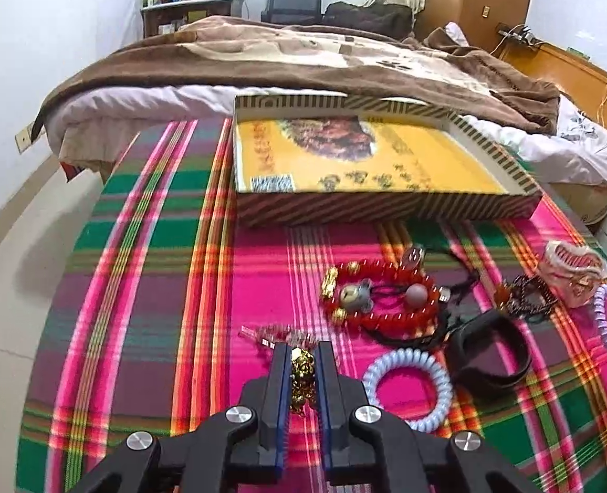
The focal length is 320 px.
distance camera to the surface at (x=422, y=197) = 0.26 m
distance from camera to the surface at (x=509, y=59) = 1.60 m
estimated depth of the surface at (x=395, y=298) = 0.21 m
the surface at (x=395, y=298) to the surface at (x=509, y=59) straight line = 2.34 m
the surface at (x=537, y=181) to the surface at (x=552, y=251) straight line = 0.24 m
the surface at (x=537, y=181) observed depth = 0.39 m
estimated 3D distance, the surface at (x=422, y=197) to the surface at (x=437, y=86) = 0.90 m
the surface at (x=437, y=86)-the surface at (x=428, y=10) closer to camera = The surface at (x=437, y=86)
